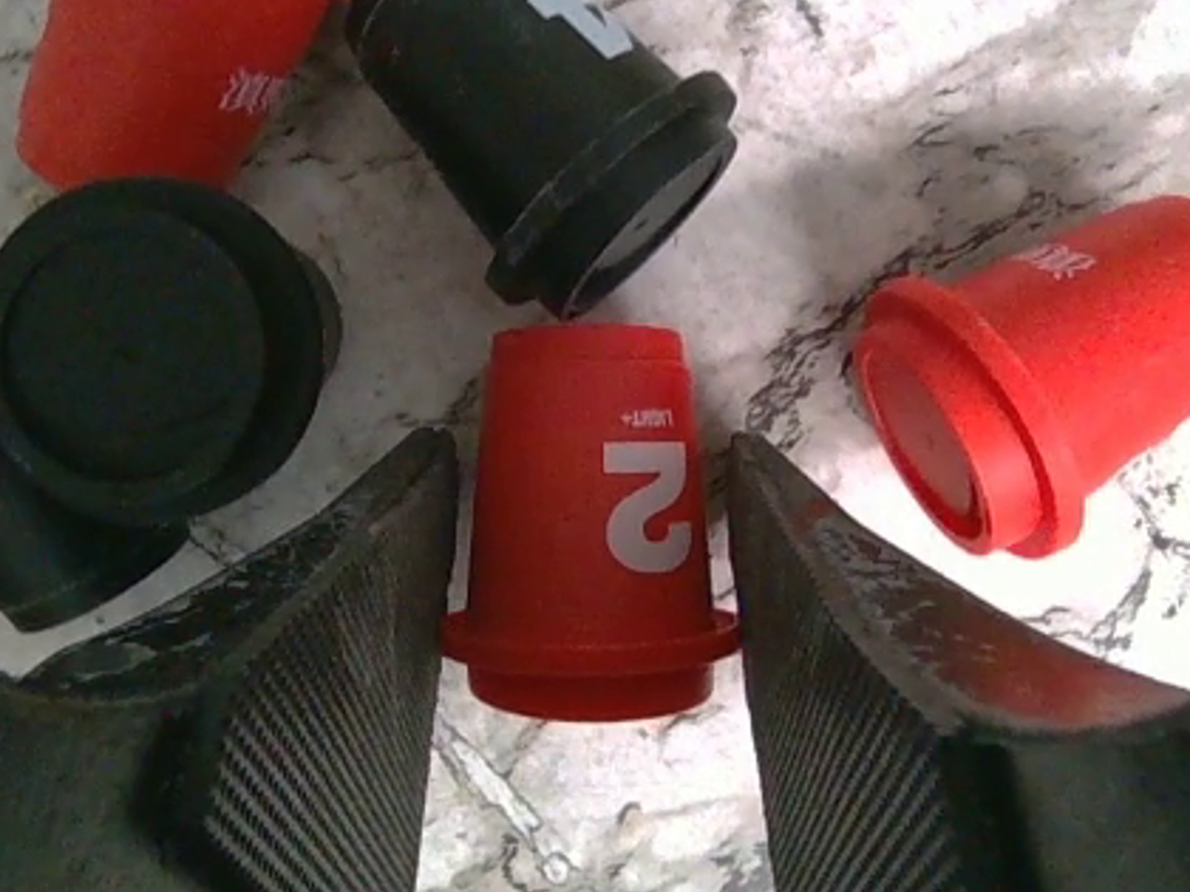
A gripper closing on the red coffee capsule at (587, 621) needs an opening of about 3 cm.
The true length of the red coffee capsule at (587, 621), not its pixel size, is 4 cm.
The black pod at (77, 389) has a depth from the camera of 11 cm.
